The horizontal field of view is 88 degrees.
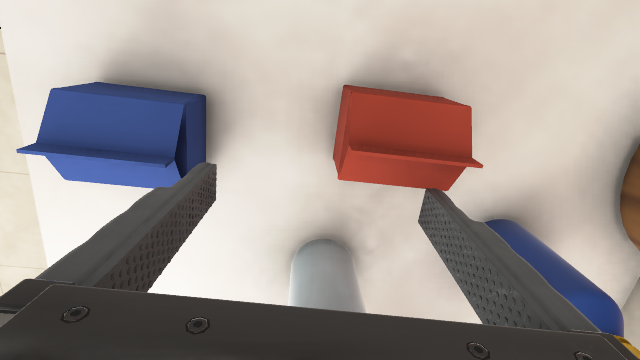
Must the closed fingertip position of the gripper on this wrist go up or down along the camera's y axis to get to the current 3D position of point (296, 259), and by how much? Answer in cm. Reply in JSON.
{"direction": "down", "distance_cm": 6.0}

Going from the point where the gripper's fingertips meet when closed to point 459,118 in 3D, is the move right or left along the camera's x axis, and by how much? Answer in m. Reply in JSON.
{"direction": "right", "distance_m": 0.088}

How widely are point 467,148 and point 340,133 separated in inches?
3.27

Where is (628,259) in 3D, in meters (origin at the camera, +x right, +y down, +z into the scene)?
(0.297, 0.077, 0.321)

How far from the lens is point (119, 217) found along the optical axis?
12.5 centimetres

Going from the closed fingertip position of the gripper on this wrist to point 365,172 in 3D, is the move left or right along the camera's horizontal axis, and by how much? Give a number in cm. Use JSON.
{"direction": "right", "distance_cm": 3.0}

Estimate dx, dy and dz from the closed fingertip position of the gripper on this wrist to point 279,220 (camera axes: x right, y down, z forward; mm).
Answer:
(-36, 27, 82)

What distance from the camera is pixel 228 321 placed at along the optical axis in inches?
2.73

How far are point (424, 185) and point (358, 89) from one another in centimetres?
8.0

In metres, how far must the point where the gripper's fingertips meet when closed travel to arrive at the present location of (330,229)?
0.095

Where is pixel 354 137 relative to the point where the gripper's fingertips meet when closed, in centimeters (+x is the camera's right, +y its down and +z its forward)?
(2.0, -3.4, -0.7)

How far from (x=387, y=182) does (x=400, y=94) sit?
61mm

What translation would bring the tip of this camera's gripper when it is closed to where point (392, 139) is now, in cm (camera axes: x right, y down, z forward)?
(4.4, -3.3, -0.5)

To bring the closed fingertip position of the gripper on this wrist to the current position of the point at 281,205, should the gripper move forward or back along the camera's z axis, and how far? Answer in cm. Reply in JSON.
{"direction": "forward", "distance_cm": 7.7}

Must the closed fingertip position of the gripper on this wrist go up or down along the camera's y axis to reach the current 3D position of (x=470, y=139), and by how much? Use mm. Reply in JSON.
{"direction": "up", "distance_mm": 34}

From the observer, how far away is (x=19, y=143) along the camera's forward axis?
1.130 meters

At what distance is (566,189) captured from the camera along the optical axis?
0.954 ft

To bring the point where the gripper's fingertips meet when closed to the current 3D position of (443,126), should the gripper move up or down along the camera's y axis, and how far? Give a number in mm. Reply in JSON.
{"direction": "up", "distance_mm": 42}

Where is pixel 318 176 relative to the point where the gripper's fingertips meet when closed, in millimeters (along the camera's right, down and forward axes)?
(-2, -12, 69)

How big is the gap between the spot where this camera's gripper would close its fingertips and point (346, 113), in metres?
0.056
